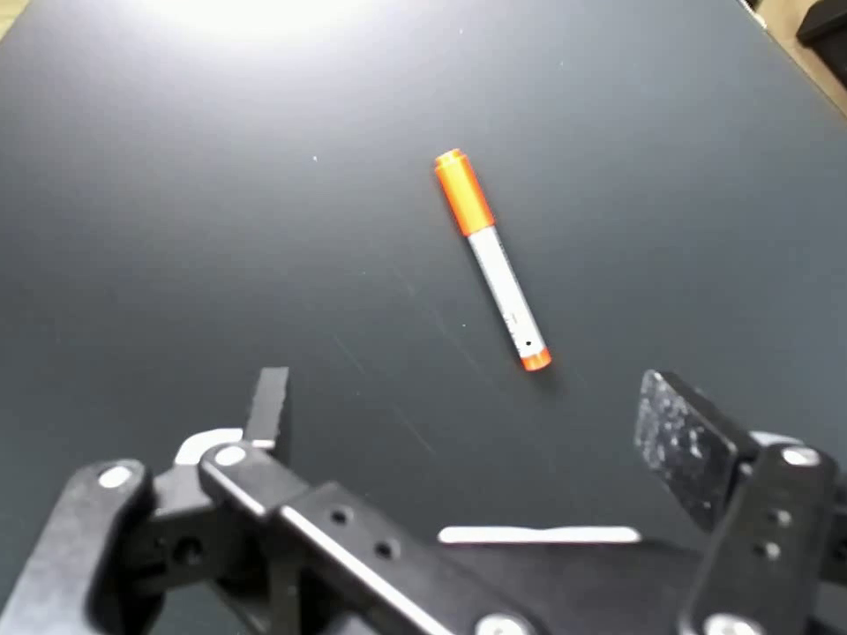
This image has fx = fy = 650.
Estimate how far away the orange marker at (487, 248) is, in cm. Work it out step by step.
Physical size ≈ 14.1 cm
Opposite edges: (446, 152), (539, 370)
Size in pixels = √((539 - 446)² + (370 - 152)²) = 237 px
Distance = focal length × physical size / size in pixels = 650 × 14.1 / 237 = 38.7 cm
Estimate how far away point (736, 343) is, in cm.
38.6
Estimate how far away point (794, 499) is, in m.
0.096
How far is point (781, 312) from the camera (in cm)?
37.9
